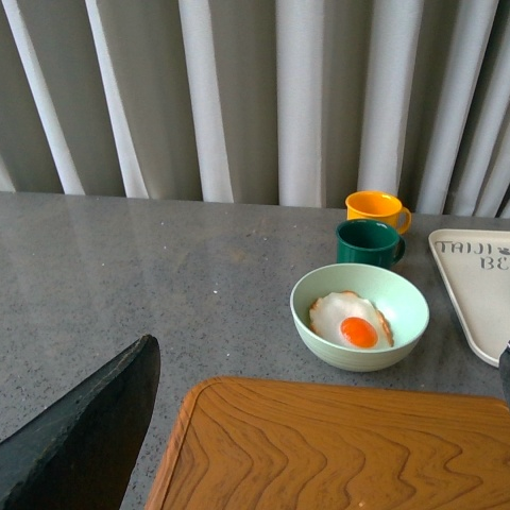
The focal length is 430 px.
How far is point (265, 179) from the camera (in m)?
0.732
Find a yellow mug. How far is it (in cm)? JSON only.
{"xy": [379, 206], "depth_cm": 61.0}
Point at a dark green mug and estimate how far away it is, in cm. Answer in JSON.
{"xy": [356, 234], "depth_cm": 52.8}
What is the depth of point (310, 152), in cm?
64.9
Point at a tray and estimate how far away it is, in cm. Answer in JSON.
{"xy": [499, 275], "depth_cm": 54.5}
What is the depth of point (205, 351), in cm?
42.6
